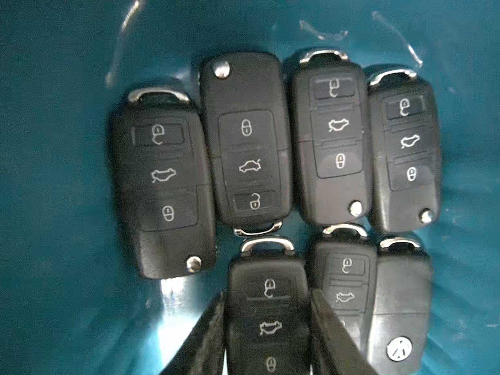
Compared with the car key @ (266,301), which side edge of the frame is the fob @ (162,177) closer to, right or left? Left
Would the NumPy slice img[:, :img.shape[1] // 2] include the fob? Yes
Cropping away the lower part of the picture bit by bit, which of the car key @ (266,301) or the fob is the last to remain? The fob
